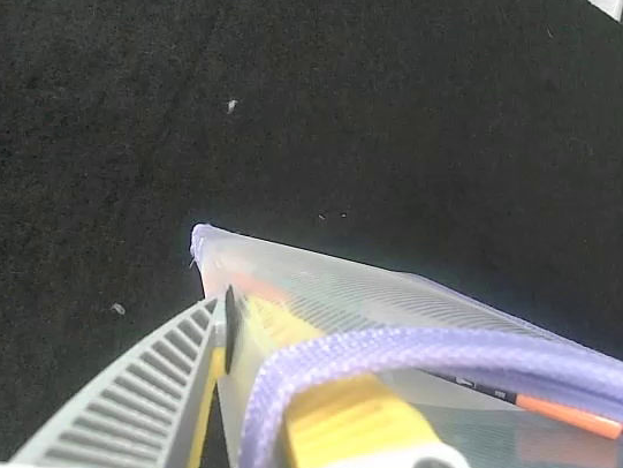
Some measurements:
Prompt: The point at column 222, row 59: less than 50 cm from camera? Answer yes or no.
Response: Yes

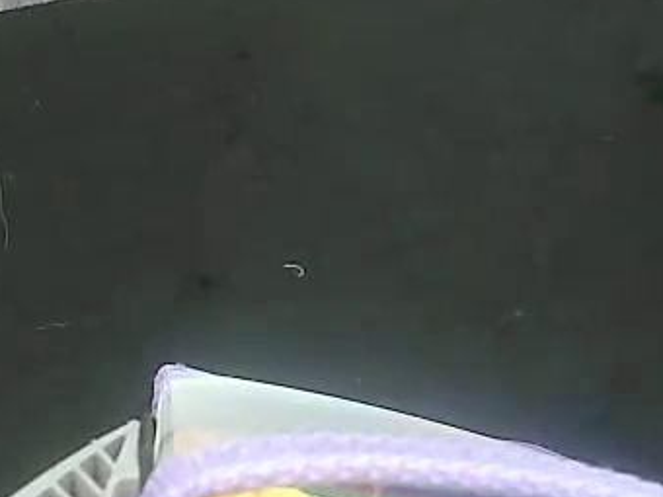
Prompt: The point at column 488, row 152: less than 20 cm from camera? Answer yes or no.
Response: No

